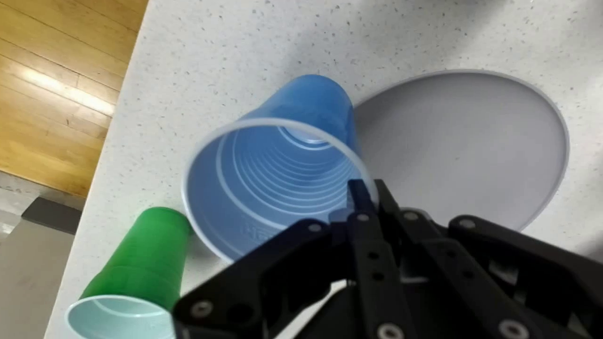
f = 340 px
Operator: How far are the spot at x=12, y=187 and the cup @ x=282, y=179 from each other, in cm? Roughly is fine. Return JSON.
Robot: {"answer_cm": 172}
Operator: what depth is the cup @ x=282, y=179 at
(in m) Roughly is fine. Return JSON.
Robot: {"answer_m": 0.23}
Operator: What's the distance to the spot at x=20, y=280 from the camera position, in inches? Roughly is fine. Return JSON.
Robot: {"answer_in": 49}
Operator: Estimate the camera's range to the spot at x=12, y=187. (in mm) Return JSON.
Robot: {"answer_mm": 1443}
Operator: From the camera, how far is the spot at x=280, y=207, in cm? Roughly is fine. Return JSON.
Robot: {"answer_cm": 21}
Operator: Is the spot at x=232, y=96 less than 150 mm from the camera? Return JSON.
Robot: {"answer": false}
